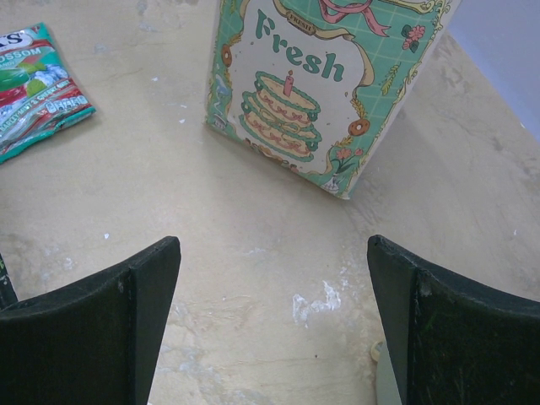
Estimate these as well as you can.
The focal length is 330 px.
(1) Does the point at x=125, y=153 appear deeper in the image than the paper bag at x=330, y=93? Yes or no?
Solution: Yes
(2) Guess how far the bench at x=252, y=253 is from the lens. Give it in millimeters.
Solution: 381 millimeters
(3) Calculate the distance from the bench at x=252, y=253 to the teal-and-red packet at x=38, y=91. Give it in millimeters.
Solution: 301 millimeters
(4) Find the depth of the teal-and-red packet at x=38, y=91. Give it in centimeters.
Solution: 36.5 centimeters
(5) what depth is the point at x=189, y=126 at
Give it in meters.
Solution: 0.418 meters
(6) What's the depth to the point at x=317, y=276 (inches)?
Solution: 15.1 inches
